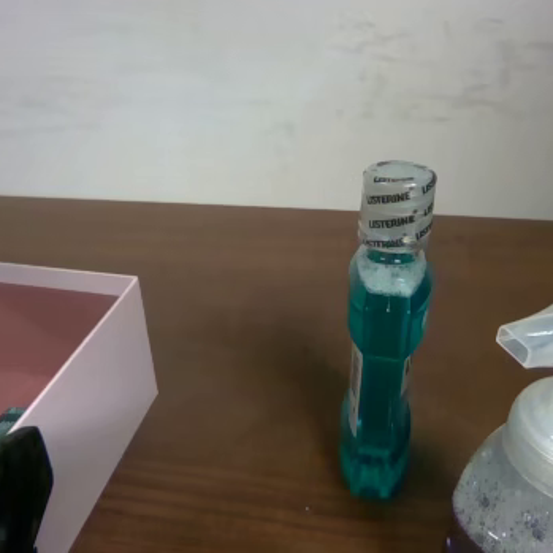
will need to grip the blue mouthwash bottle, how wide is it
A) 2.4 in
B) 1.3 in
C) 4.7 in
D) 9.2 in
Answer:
B)
